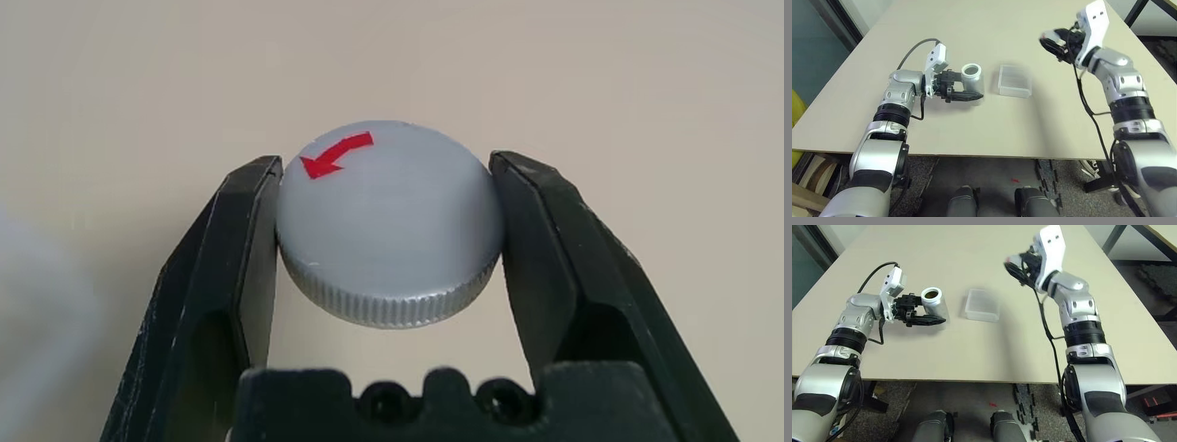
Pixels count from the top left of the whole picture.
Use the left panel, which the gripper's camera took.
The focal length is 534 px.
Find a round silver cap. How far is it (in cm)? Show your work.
Pixel: (389, 221)
Edges: (276, 224), (501, 224)
Apparent span = 501 - 276 = 225 px
Physical span ≈ 4.7 cm
Distance from the camera = focal length · physical span / apparent span = 534 · 4.7 / 225 = 11.2 cm
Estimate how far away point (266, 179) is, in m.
0.11
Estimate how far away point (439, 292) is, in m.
0.10
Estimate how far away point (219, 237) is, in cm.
9.1
